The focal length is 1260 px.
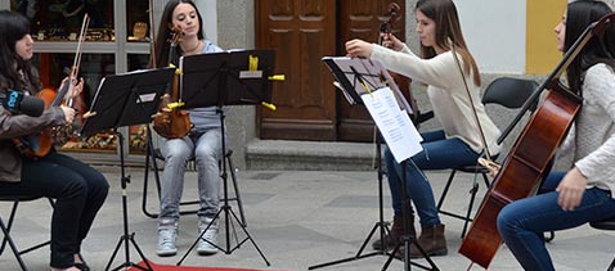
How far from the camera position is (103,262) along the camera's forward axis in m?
7.38

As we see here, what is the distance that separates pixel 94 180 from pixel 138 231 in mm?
1279

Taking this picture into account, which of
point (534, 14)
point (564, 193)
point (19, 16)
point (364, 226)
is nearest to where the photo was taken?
point (564, 193)

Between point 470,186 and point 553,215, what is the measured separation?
3.72 metres

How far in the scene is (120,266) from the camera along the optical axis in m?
6.98

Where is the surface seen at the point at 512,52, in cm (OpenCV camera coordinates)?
(159, -65, 978)

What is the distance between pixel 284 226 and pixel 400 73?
1759 mm

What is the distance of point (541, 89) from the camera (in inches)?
219

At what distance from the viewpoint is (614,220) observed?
5.82 meters

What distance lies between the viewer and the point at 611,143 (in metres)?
5.48

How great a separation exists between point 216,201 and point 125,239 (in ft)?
3.37

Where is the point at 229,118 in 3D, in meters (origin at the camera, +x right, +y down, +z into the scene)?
(-0.65, -0.14, 10.55)

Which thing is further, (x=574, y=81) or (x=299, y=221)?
(x=299, y=221)

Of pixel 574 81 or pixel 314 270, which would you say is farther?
pixel 314 270

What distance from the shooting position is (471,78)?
23.5 feet

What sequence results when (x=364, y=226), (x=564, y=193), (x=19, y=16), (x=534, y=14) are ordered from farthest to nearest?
1. (x=534, y=14)
2. (x=364, y=226)
3. (x=19, y=16)
4. (x=564, y=193)

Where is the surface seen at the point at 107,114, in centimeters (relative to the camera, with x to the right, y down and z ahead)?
(-107, -11, 674)

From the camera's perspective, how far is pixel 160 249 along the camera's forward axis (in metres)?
7.52

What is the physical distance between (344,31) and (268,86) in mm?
3267

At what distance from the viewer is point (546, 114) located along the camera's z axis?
5648 millimetres

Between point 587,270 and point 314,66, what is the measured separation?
4.26 metres

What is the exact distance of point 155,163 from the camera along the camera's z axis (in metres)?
8.24
